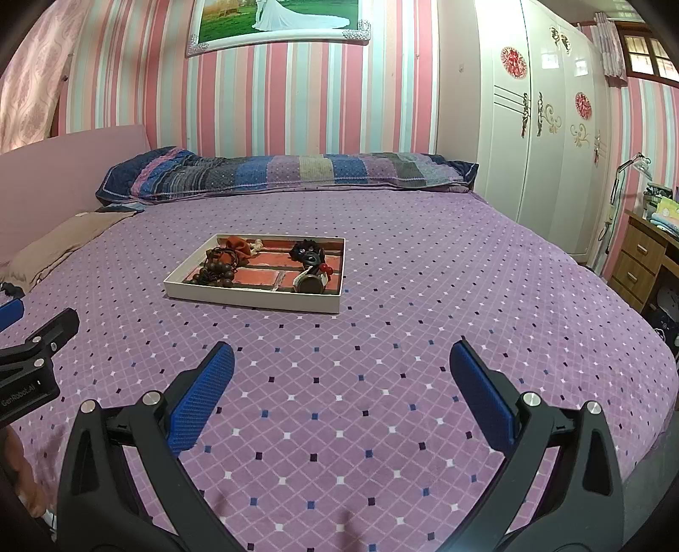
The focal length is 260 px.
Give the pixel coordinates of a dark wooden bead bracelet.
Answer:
(213, 271)

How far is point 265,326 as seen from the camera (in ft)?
1.22

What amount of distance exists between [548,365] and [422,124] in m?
1.88

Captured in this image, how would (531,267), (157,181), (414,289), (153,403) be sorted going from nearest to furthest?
(153,403)
(414,289)
(531,267)
(157,181)

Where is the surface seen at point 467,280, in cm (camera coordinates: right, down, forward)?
(26.6, 2.2, 49.9)

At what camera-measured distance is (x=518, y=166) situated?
4.067ft

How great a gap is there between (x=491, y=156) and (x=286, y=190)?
115.9 cm

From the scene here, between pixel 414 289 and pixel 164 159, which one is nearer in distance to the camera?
pixel 414 289

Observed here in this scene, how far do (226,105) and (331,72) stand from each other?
779 mm

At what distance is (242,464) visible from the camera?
18.6 centimetres

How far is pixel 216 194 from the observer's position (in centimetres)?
115.3

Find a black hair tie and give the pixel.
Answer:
(306, 248)

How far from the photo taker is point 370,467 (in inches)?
7.57

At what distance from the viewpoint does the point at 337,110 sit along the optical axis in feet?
5.23

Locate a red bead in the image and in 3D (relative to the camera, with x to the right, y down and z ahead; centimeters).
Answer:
[324, 268], at (-2.4, -0.2, 45.5)

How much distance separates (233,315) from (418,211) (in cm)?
78.1

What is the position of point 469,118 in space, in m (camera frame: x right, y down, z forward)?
(0.776, -0.899, 1.227)

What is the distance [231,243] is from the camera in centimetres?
52.2

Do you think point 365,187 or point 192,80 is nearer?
point 365,187

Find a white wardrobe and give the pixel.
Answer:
(548, 139)

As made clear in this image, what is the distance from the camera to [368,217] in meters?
0.83
